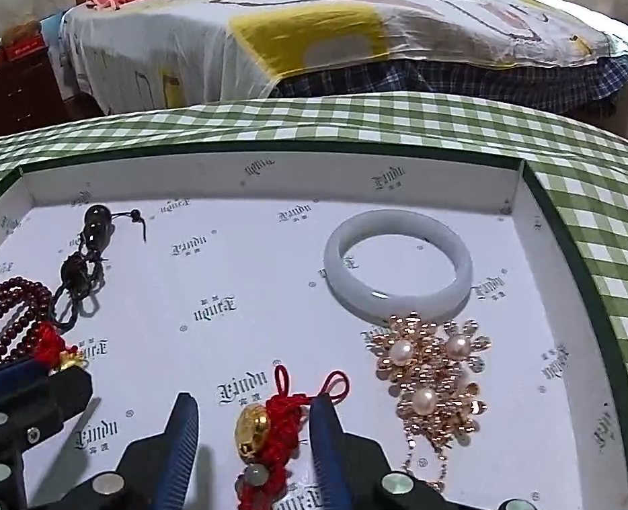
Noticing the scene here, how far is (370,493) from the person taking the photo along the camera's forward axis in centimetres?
7.4

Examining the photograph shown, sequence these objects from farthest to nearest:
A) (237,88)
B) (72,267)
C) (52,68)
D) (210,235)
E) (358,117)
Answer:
(52,68)
(237,88)
(358,117)
(210,235)
(72,267)

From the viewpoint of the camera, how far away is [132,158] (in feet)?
0.766

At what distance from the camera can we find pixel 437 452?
12.5 centimetres

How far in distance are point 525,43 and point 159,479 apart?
97.0 centimetres

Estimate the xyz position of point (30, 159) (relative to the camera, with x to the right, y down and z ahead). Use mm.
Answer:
(-269, -102, 327)

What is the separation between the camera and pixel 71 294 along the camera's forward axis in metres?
0.179

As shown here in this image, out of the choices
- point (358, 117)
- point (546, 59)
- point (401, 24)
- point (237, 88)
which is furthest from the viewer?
point (546, 59)

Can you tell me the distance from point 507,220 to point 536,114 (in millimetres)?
261

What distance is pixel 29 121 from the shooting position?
1656 mm

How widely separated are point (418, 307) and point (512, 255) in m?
0.076

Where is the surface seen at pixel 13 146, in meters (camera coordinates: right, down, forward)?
(-0.393, -0.161, 0.437)

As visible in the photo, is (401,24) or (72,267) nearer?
(72,267)

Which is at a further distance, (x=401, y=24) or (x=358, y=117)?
(x=401, y=24)

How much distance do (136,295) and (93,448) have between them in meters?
0.079

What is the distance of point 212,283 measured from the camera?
0.187 meters

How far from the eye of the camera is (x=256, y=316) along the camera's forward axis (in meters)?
0.172

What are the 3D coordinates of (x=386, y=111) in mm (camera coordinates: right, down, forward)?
(73, -140, 385)

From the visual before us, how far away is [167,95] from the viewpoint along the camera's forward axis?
2.125 feet

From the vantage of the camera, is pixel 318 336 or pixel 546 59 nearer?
pixel 318 336

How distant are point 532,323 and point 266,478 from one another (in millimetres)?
132

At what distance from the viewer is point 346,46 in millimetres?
499

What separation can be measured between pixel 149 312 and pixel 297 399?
8.3 centimetres
